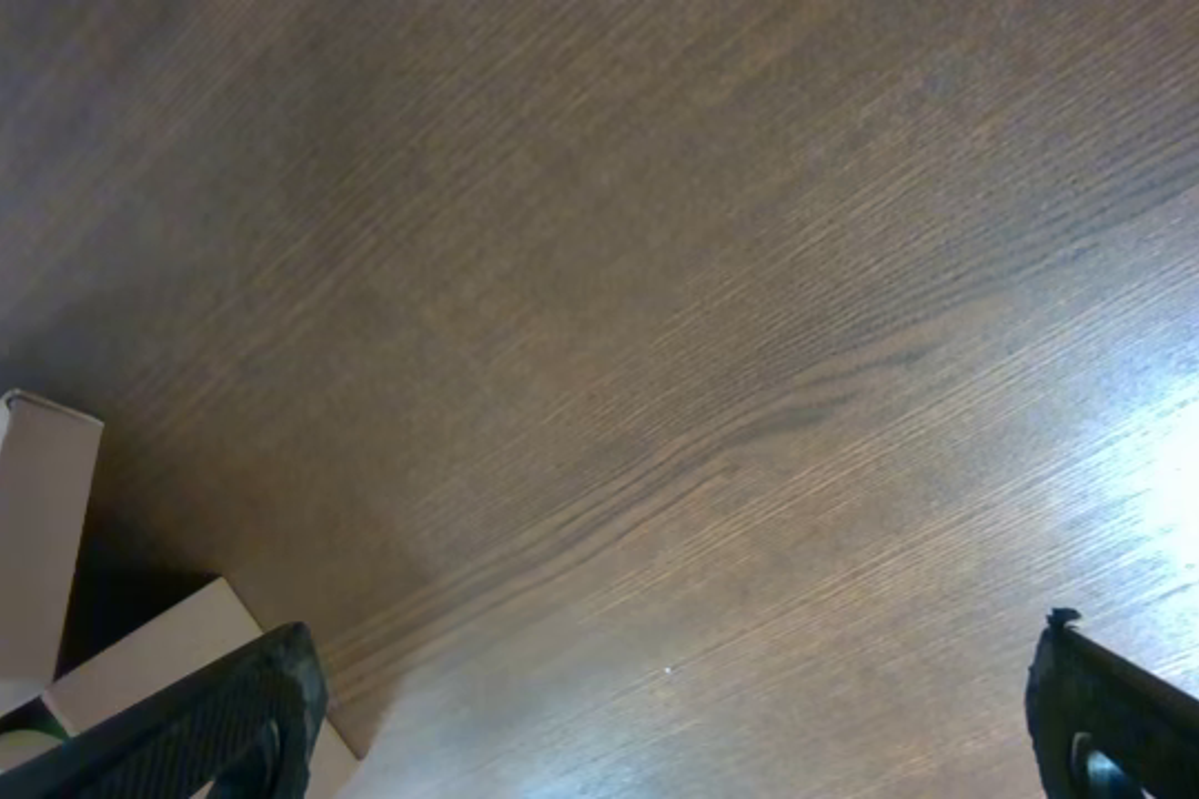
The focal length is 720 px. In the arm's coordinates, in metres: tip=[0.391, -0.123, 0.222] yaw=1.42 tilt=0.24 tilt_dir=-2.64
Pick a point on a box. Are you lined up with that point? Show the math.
Box: pixel (34, 440)
Where the gripper would land: (757, 352)
Error right in the picture: about -0.344 m
Error up in the picture: about -0.047 m
Picture right, in the arm's axes = (cos(yaw), sin(yaw)) = (cos(1.42), sin(1.42)) = (0.150, 0.989)
Picture up, in the arm's axes = (-sin(yaw), cos(yaw)) = (-0.989, 0.150)
Move = error right * picture right + error up * picture up = -0.344 * (0.150, 0.989) + (-0.047) * (-0.989, 0.150) = (-0.005, -0.347) m
New position = tip + move = (0.391, -0.123) + (-0.005, -0.347) = (0.386, -0.470) m
Length of the move = sqrt((-0.005)^2 + (-0.347)^2) = 0.347 m
Lined up (within 0.02 m)? 0.347 >= 0.02, so no
